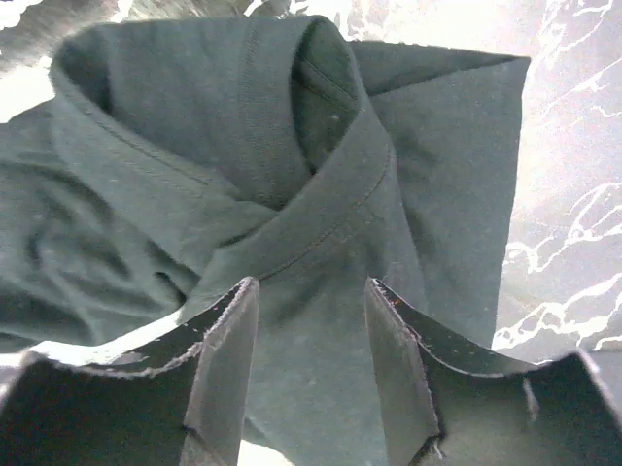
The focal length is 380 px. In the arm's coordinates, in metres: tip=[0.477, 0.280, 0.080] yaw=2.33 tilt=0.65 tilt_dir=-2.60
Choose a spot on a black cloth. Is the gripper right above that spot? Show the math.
Black cloth: at (204, 154)
Going straight down, the gripper lands at: (307, 279)
Offset right in the picture ≈ -0.039 m
Offset up in the picture ≈ 0.051 m
Picture right, in the arm's axes = (cos(yaw), sin(yaw)) = (cos(2.33), sin(2.33)) = (-0.688, 0.725)
Picture up, in the arm's axes = (-sin(yaw), cos(yaw)) = (-0.725, -0.688)
Move = offset right × picture right + offset up × picture up = -0.039 × (-0.688, 0.725) + 0.051 × (-0.725, -0.688) = (-0.010, -0.063) m
New position = tip + move = (0.477, 0.280) + (-0.010, -0.063) = (0.467, 0.217) m
Length of the move = √((-0.010)² + (-0.063)²) = 0.064 m
Lined up (within 0.02 m)? 0.064 ≥ 0.02, so no
